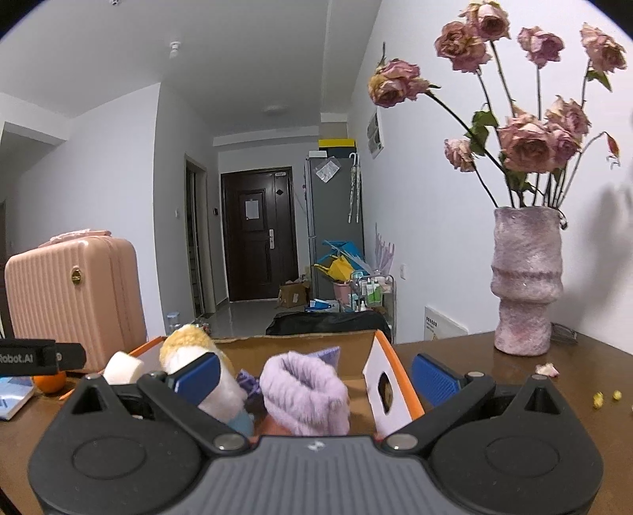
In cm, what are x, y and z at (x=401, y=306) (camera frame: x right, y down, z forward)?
(54.8, 12.9, 187.0)

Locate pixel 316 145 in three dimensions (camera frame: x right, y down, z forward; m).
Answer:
(-0.016, -2.306, 4.444)

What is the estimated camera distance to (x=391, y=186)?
1.88 meters

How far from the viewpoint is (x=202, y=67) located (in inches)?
83.56

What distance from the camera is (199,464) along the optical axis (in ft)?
0.15

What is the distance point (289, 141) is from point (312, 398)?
4.83m

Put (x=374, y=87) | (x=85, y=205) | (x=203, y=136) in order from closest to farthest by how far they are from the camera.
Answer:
(x=374, y=87) < (x=85, y=205) < (x=203, y=136)

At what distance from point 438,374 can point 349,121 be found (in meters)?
3.59

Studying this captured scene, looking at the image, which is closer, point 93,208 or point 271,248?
point 93,208

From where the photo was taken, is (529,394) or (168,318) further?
(168,318)

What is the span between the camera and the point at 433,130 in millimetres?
1114

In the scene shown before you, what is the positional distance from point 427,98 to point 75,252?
141.3cm

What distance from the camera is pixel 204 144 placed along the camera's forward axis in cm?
376.4

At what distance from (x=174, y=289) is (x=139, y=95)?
7.132ft

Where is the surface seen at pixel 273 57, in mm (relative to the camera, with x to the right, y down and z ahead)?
(-411, -2173, 2156)

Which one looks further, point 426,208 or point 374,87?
point 426,208

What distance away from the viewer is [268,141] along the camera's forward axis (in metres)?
4.30

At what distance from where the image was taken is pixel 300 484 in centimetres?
4.4

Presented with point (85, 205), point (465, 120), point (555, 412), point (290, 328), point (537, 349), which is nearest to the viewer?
point (555, 412)

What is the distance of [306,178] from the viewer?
9.466 ft

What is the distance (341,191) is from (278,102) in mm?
1593

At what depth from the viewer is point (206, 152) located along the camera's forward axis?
3872mm

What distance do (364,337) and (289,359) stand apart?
0.497 ft
